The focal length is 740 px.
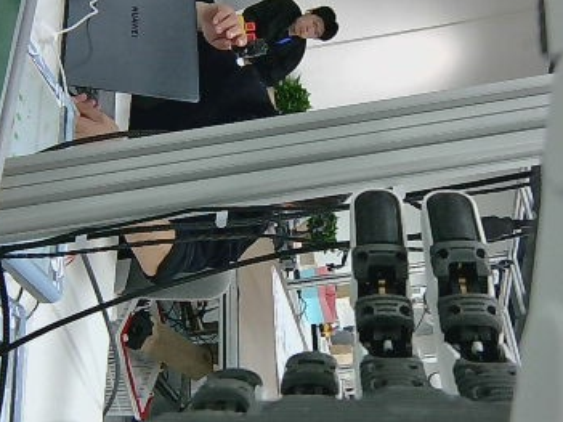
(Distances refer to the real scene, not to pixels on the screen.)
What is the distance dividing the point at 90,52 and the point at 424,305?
1.158 meters

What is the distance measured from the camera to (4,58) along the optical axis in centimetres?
43.0

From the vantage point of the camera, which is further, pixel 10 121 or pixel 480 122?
pixel 480 122

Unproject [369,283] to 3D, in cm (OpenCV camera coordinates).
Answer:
(2.6, 2.2, 22.3)

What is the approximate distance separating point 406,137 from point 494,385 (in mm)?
365

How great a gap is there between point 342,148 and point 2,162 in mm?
234

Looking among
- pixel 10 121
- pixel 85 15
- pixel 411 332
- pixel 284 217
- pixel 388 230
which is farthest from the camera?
pixel 85 15

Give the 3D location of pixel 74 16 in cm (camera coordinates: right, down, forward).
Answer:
(-36.3, -34.1, 131.8)

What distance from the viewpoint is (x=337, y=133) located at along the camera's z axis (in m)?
0.543

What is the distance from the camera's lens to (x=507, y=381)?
0.602 feet

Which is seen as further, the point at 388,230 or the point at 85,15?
the point at 85,15

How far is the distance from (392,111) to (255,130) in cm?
10.2

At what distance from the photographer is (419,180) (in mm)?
538

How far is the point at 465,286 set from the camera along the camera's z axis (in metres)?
0.216

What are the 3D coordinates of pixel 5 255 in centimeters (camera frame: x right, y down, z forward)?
(-21.1, 3.4, 58.1)

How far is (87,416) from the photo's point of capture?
1172mm

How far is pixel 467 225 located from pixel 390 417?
0.141 meters

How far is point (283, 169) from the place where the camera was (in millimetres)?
543

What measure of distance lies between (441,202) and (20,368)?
80.5 centimetres

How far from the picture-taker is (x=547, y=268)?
0.269 ft

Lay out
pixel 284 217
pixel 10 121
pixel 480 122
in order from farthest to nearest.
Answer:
pixel 284 217
pixel 480 122
pixel 10 121

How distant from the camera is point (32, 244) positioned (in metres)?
0.590
